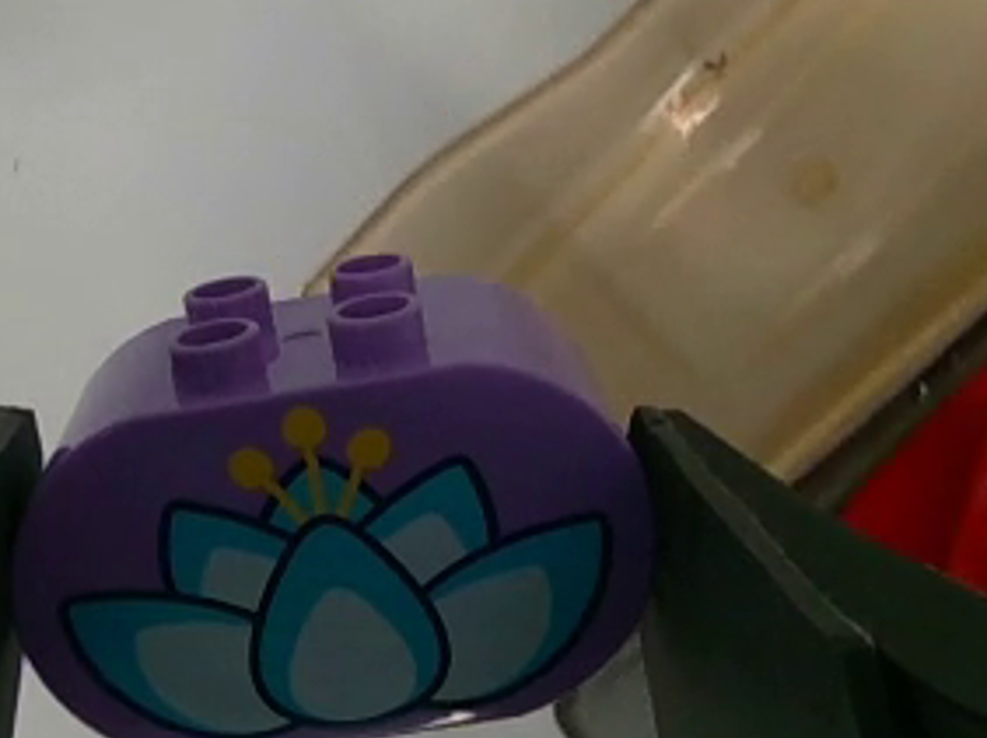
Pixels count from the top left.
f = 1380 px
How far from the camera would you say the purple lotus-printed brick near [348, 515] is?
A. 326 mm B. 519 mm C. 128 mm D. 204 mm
C.
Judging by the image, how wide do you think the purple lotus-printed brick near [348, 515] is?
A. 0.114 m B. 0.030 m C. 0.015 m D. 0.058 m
D.
